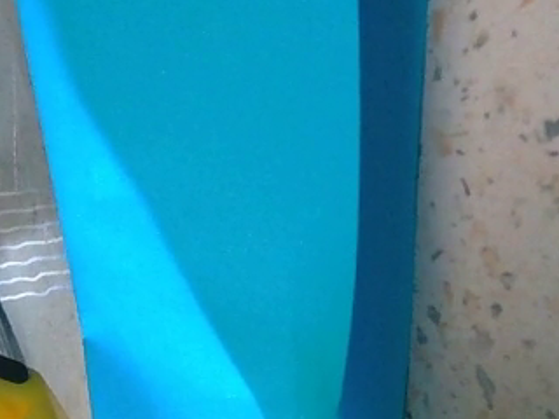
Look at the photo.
[request] farther from camera: the spot at pixel (517,316) or the spot at pixel (255,414)? Return JSON.
[reply] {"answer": "spot at pixel (255,414)"}
[request] farther from camera: the spot at pixel (360,184) or the spot at pixel (23,390)? Return JSON.
[reply] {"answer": "spot at pixel (23,390)"}
[request] farther from camera: the spot at pixel (163,329) or the spot at pixel (544,164)? Return JSON.
[reply] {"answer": "spot at pixel (163,329)"}
[request] Judge whether the spot at pixel (367,133) lies more than 14 centimeters away from the camera. Return JSON.
[reply] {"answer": false}
[request] How far do you reckon the spot at pixel (544,164) is from the spot at pixel (23,390) in centimeters? Return JSON.
[reply] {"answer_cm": 15}
[request] Any idea how far the spot at pixel (255,414) is from the spot at pixel (360,184) in centimeters? Return JSON.
[reply] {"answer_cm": 5}
